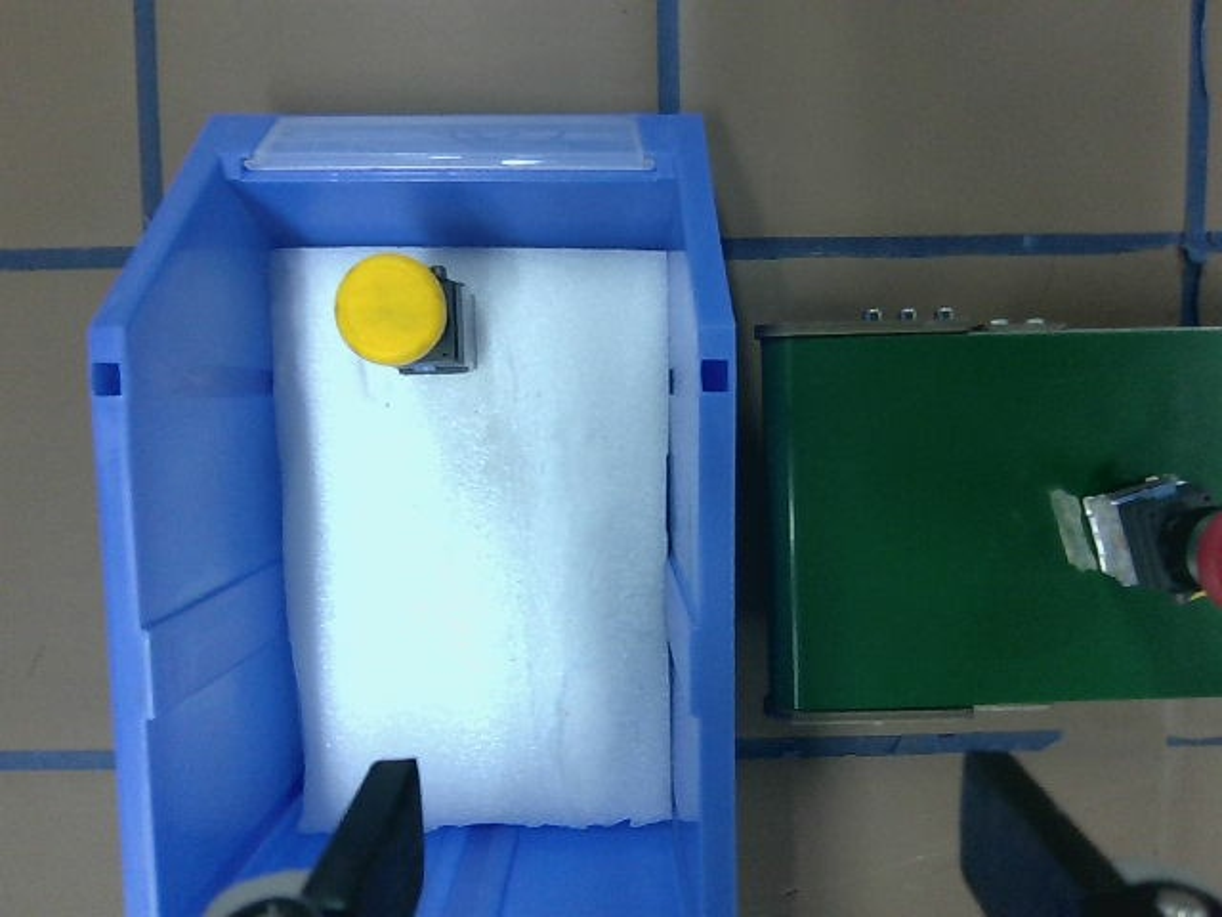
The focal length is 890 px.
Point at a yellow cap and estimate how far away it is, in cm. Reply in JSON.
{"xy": [388, 300], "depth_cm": 30.0}
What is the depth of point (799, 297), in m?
0.409
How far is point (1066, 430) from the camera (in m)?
0.343
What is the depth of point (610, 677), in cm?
38.7
